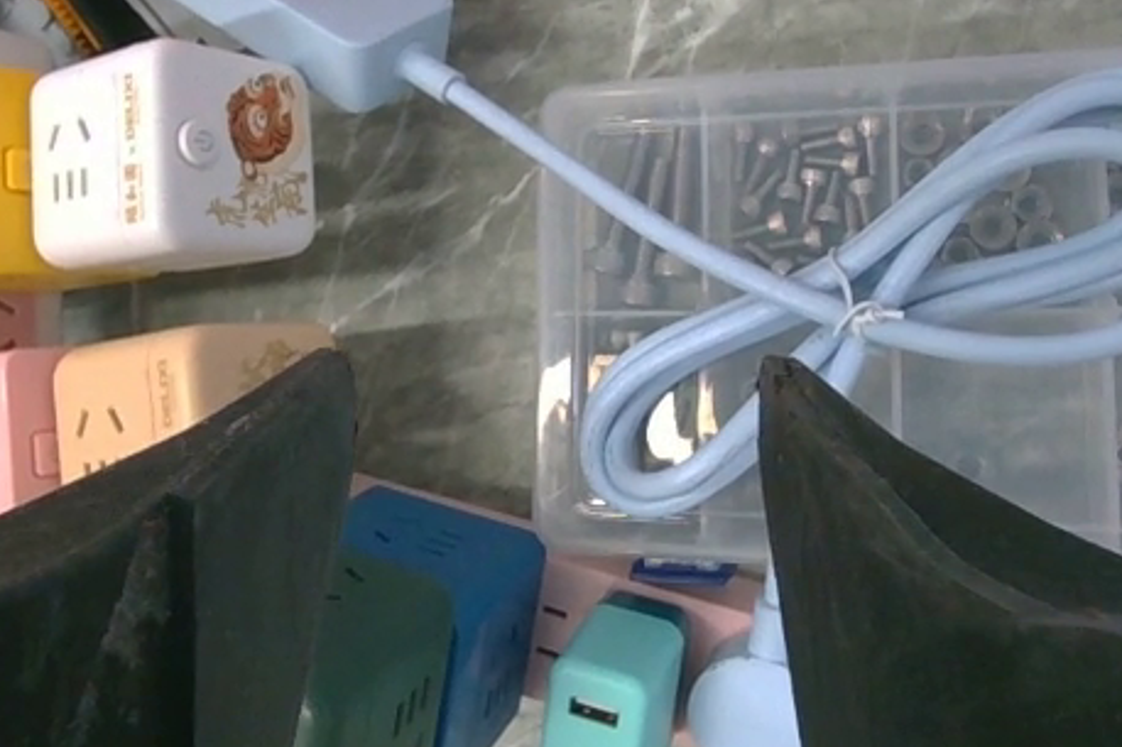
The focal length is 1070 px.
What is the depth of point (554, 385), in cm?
33.4
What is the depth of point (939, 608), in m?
0.068
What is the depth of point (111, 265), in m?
0.286
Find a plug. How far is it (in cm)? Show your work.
Pixel: (621, 662)
Endpoints: (549, 694), (669, 719)
Size in the image = sqrt((669 - 549)**2 + (719 - 694)**2) = 123 px
True size ~ 3.1 cm
Depth = focal length * true size / size in the image = 1070 * 3.1 / 123 = 27.0 cm
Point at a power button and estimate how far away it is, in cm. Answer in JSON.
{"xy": [194, 135], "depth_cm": 27.7}
